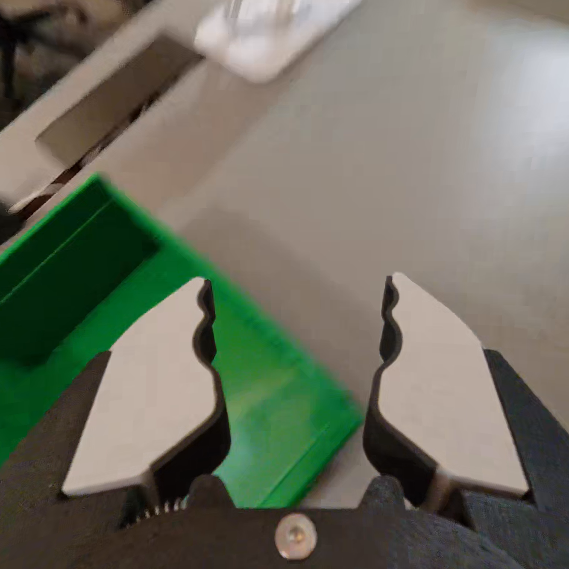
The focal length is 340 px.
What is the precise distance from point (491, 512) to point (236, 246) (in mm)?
339

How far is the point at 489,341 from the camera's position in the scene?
276 mm

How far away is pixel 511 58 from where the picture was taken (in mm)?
381

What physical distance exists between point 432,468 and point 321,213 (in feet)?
1.055

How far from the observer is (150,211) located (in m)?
0.418

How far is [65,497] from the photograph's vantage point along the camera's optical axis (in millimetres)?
59

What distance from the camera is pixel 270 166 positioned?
1.319ft

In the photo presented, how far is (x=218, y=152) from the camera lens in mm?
429

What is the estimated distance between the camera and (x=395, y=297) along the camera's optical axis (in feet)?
0.355

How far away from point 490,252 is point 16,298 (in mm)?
427

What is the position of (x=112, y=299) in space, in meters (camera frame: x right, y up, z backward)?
(-0.182, -0.018, -0.380)

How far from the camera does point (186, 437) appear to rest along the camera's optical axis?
0.067 meters

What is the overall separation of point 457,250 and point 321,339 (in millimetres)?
151

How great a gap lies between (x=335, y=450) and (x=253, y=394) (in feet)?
0.336

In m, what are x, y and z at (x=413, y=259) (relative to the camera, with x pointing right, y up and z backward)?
(0.123, 0.022, -0.318)

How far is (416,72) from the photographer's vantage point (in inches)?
15.97

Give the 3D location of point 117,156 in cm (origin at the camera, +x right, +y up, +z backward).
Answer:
(-21.3, 16.2, -46.7)
